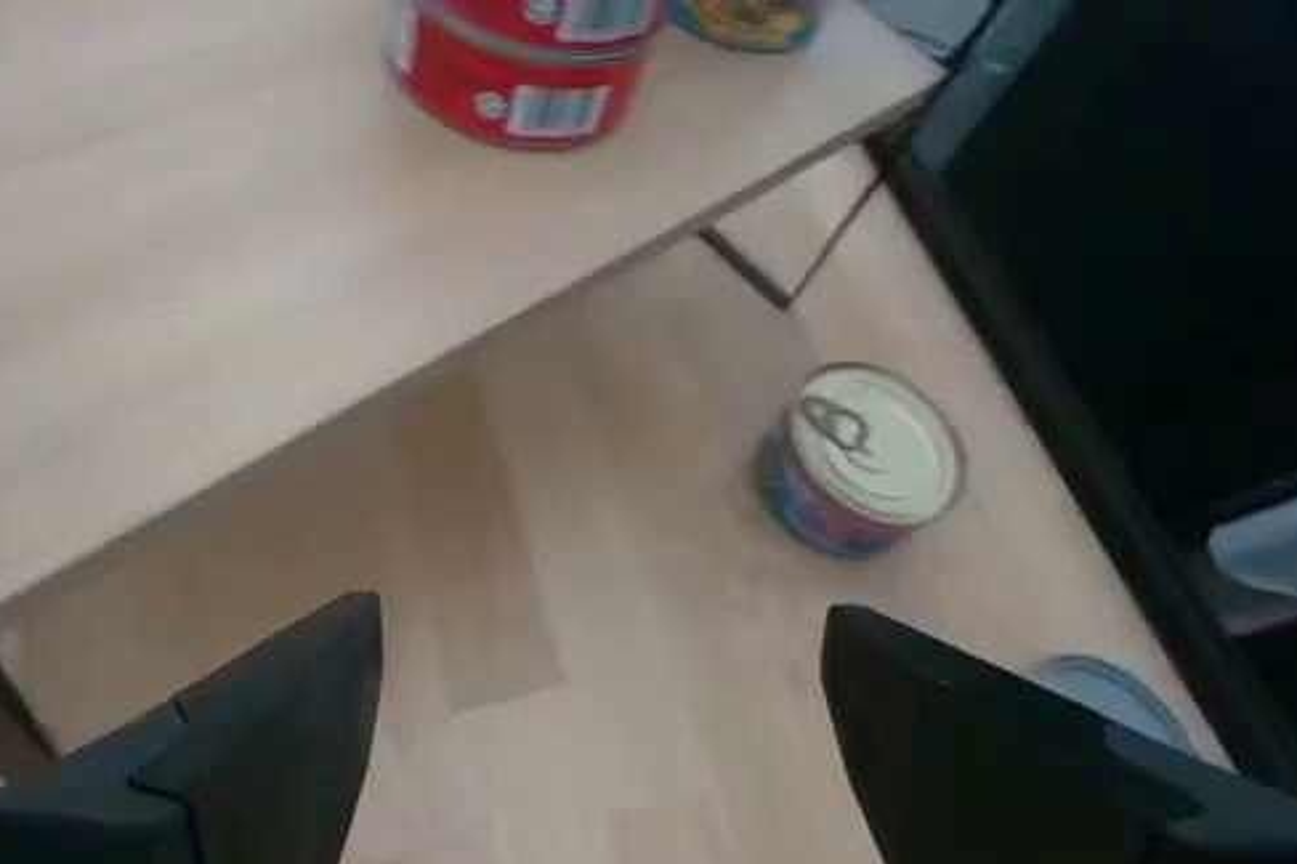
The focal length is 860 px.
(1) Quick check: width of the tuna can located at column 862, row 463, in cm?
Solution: 8.7 centimeters
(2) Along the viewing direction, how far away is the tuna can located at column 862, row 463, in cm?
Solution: 37.1 centimeters
